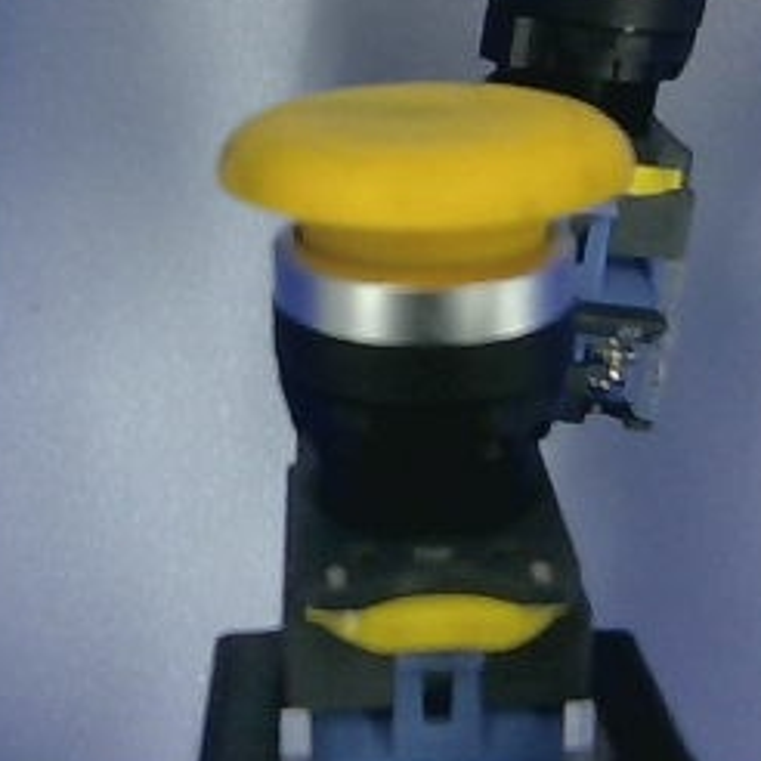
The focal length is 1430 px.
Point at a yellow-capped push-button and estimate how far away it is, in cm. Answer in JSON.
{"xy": [440, 184], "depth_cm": 13.1}
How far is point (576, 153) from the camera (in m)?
0.138
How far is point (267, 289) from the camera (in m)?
0.244
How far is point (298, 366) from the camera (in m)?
0.140
